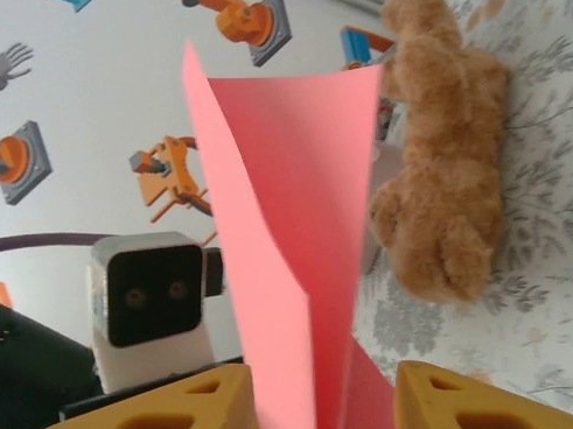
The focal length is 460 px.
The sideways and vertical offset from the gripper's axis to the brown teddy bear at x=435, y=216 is 84 millimeters to the right and 78 millimeters down.
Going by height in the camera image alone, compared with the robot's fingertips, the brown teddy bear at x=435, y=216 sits higher.
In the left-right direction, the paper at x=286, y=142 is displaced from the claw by 11 millimeters to the left.
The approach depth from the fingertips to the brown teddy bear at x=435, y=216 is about 239 millimeters.
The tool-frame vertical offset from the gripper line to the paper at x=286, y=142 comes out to 33 millimeters up.
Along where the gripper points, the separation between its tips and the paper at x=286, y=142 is 58 millimeters.
